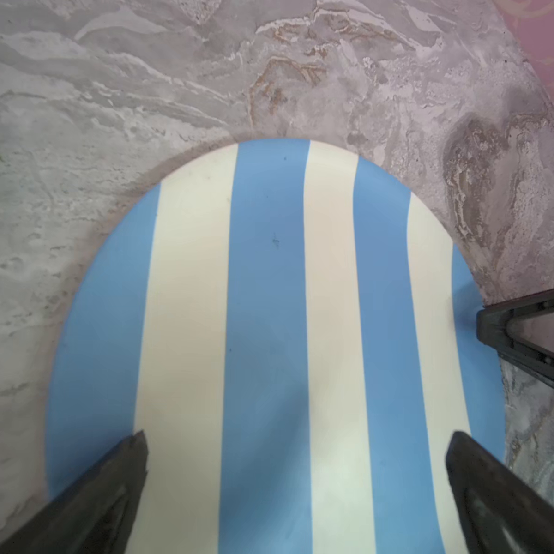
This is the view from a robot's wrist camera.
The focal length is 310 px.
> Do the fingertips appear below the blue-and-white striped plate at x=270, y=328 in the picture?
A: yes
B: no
A: yes
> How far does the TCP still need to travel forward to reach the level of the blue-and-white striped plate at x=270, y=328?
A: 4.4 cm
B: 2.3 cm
A: 4.4 cm
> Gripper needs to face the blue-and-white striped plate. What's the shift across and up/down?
Left by 0.9 cm, up by 1.0 cm.
